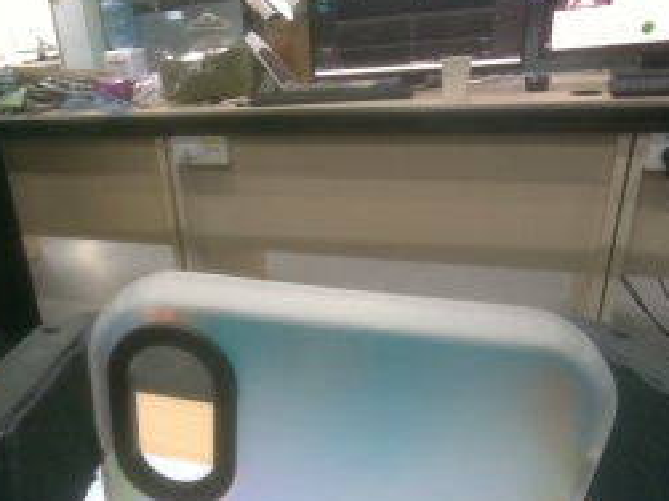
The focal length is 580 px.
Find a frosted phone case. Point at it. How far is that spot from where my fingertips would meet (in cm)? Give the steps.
Where the fingertips would meet: at (317, 338), depth ≈ 11.2 cm
Frosted phone case: at (414, 411), depth ≈ 7.6 cm
Forward = object depth − fingertip depth = 7.6 − 11.2 = -3.6 cm
Right of the fingertips ≈ 1.0 cm
Down from the fingertips ≈ 0.8 cm
Straight-line distance = √(forward² + right² + down²) = √((-3.6)² + 1.0² + 0.8²) = 3.8 cm
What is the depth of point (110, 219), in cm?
187.4
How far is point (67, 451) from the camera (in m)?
0.082
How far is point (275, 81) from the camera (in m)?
1.732
